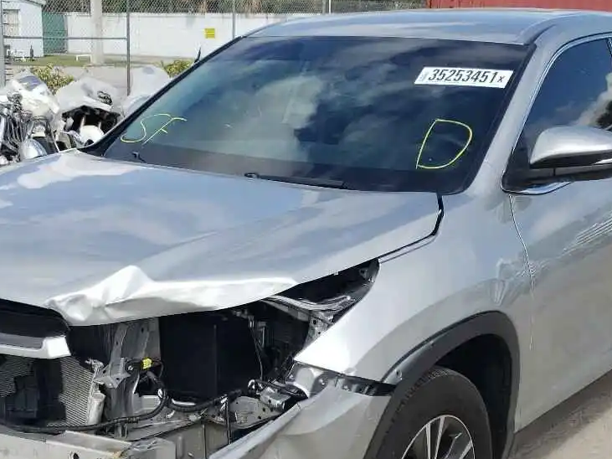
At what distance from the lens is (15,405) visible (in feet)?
9.28

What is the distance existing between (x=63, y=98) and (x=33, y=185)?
5.94m

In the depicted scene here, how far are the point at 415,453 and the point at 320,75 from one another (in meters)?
1.67

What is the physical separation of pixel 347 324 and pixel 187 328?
43 cm

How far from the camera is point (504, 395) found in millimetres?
3528

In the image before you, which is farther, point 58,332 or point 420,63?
point 420,63

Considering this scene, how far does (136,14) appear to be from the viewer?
33.6 meters

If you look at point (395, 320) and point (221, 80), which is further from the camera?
point (221, 80)

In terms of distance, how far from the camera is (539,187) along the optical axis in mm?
3634

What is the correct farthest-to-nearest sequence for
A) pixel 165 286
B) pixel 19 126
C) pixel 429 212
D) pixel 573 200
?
pixel 19 126 → pixel 573 200 → pixel 429 212 → pixel 165 286

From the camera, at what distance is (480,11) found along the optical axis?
4621 mm

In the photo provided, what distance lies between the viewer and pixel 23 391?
285cm

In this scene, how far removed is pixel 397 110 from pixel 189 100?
102 centimetres

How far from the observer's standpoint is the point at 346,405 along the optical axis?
2762mm

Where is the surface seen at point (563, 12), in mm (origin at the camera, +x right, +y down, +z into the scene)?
(1116, -939, 4621)

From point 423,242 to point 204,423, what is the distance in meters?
0.87

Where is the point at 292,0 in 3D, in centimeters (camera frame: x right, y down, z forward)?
(-44, -725, 3367)

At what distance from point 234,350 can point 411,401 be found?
543 mm

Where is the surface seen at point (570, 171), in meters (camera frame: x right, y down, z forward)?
(0.88, -0.19, 3.51)

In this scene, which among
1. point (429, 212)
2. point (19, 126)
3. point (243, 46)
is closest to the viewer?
point (429, 212)

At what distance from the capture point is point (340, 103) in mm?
3979

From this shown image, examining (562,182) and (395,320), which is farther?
(562,182)

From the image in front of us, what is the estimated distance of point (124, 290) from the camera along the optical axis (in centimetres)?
264
